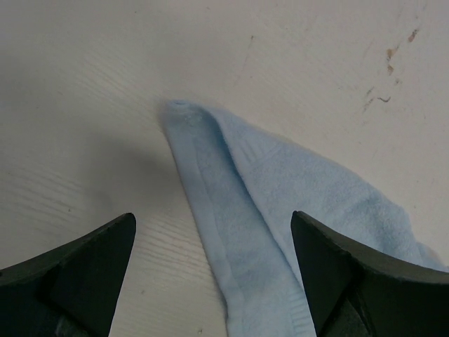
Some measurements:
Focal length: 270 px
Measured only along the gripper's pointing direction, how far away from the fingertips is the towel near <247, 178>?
Still 5.6 cm.
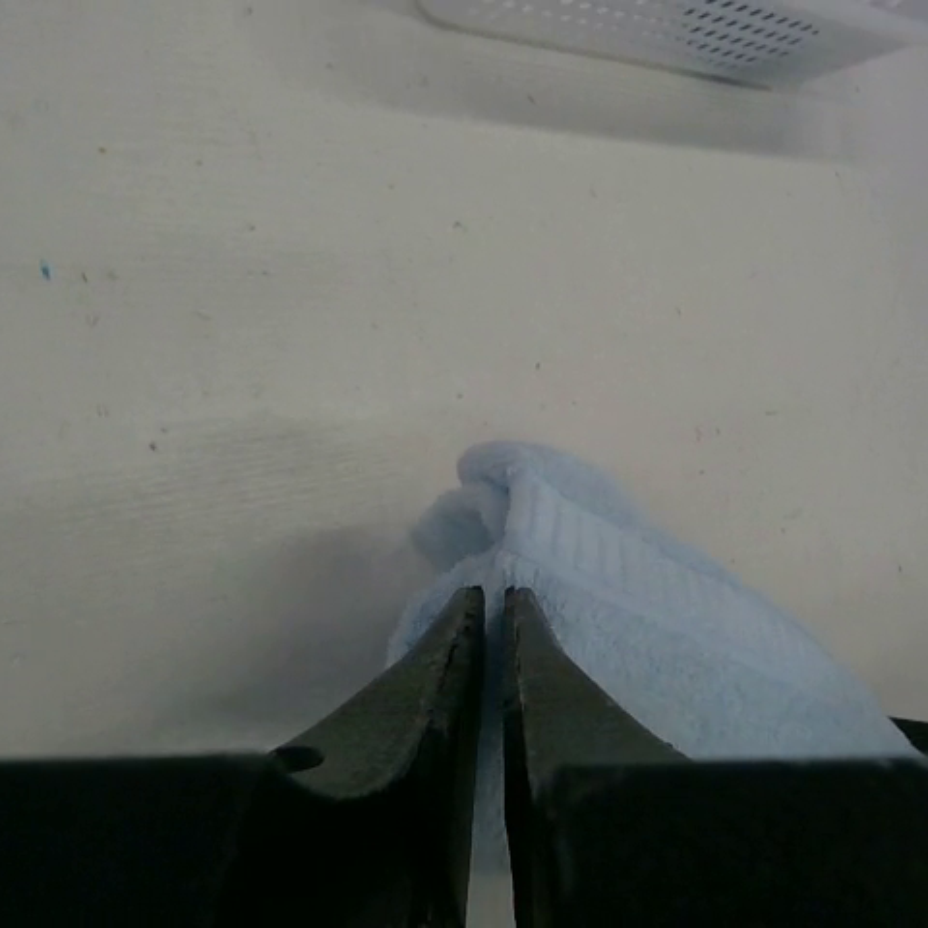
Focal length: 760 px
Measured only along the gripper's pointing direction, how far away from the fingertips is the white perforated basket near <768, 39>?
Still 34.6 cm.
